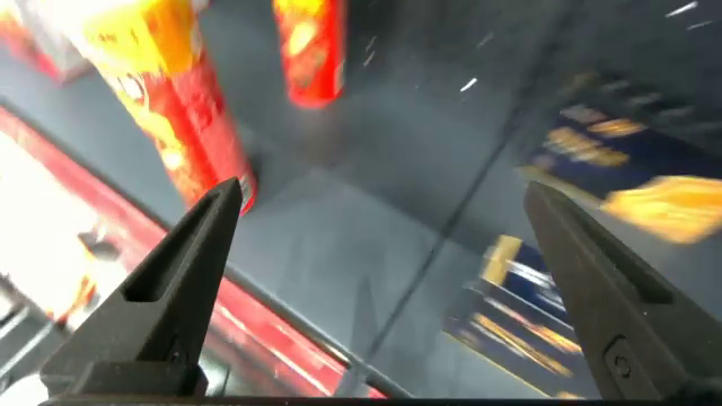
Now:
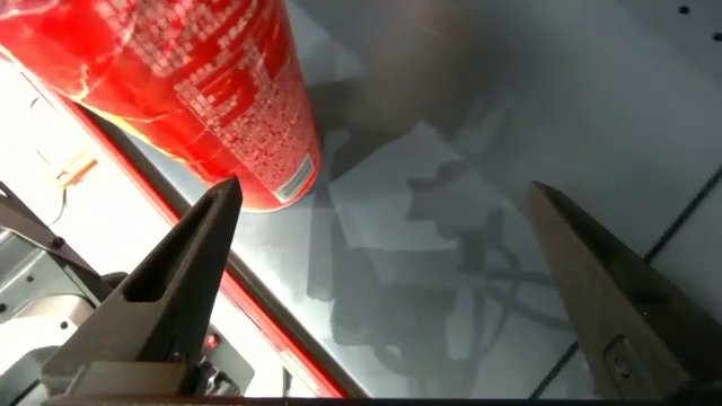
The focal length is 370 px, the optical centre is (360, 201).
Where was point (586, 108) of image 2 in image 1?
[421, 129]
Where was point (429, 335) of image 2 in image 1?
[339, 276]
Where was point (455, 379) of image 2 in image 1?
[359, 299]
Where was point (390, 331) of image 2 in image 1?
[313, 279]
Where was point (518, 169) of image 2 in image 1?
[384, 169]
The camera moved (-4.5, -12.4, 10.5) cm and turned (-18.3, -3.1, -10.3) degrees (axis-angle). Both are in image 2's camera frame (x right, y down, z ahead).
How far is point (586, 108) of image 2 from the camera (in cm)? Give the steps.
In image 1: (421, 129)
Lens distortion: small
Corrected for the turn = (421, 129) rotated by (18.3, 3.1, 10.3) degrees = (476, 9)
Parallax in x = 476 - 586 = -110 px
Pixels from centre = 476 - 360 = 116 px
Depth = (focal length * move right - pixels from centre * move ahead) / parallax = (370 * (-4.5) - 116 * 10.5) / (-110) = (-1665 - 1218) / (-110) = -2883 / (-110) = 26.2 cm
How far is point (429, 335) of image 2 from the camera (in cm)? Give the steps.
In image 1: (339, 276)
Lens distortion: small
Corrected for the turn = (339, 276) rotated by (18.3, 3.1, 10.3) degrees = (357, 154)
Parallax in y = 154 - 335 = -181 px
Pixels from centre = 154 - 201 = -47 px
Depth = (focal length * move down - pixels from centre * move ahead) / parallax = (370 * (-12.4) - (-47) * 10.5) / (-181) = (-4588 - (-493.5)) / (-181) = -4094.5 / (-181) = 22.6 cm
